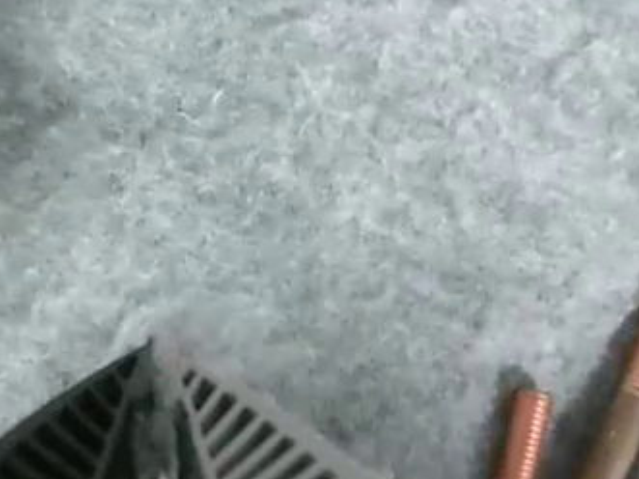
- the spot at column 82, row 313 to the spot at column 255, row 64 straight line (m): 0.068
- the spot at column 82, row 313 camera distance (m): 0.179
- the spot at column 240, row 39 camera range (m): 0.196
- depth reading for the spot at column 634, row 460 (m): 0.211
